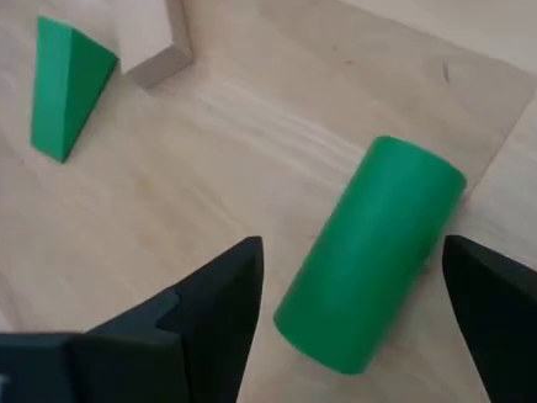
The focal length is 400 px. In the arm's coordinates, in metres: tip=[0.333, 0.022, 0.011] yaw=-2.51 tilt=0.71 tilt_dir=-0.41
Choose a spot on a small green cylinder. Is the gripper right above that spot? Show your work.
Small green cylinder: at (372, 252)
Going straight down, the gripper lands at: (351, 250)
Error right in the image ~ 0.008 m
Error up in the image ~ -0.001 m
Image right, in the arm's axes = (cos(yaw), sin(yaw)) = (cos(-2.51), sin(-2.51)) = (-0.807, -0.590)
Image up, in the arm's axes = (-sin(yaw), cos(yaw)) = (0.590, -0.807)
Move = error right * image right + error up * image up = 0.008 * (-0.807, -0.590) + (-0.001) * (0.590, -0.807) = (-0.007, -0.004) m
New position = tip + move = (0.333, 0.022) + (-0.007, -0.004) = (0.326, 0.018) m
Distance to move = sqrt((-0.007)**2 + (-0.004)**2) = 0.008 m
Lined up (within 0.02 m)? 0.008 < 0.02, so yes
